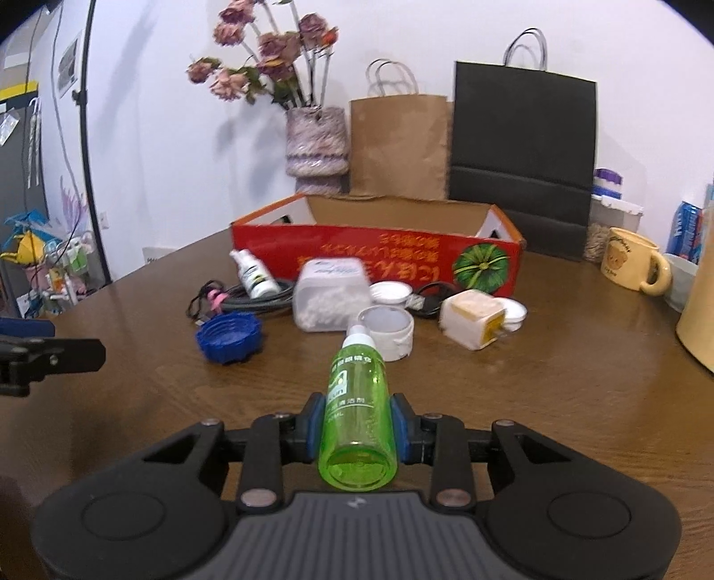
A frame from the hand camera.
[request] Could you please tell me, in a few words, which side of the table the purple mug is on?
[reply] The mug is yellow, on the right
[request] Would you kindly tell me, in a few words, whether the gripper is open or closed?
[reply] Closed around a green bottle
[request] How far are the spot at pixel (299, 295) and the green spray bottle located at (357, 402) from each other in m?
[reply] 0.175 m
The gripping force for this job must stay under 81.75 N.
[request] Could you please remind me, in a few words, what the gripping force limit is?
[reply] Under 81.75 N
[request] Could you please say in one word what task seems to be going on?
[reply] Grasping
